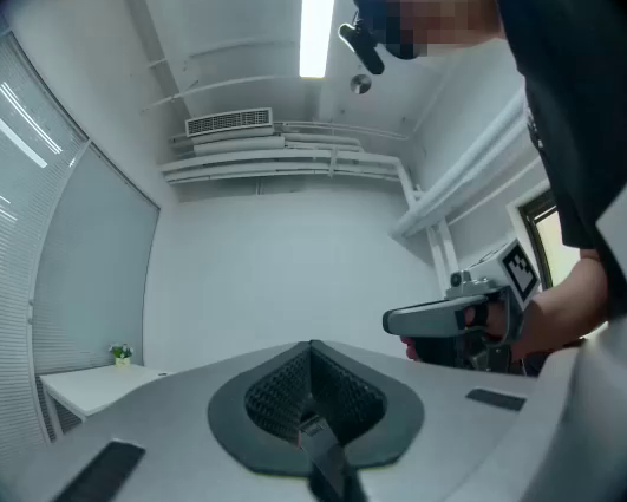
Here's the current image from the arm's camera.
Guess how far point x=165, y=287 is from the lens. Answer in a sentence.
It's about 1.64 m away.
Guess how far point x=285, y=311 is from the lens. Answer in a sentence.
It's about 1.74 m away.
Guess how far point x=339, y=299 is from the lens. Answer in a sentence.
It's about 1.83 m away.
Guess how far point x=258, y=197 is from the lens. Answer in a sentence.
It's about 2.19 m away.
Guess how far point x=163, y=310 is from the lens. Answer in a sentence.
It's about 1.54 m away.
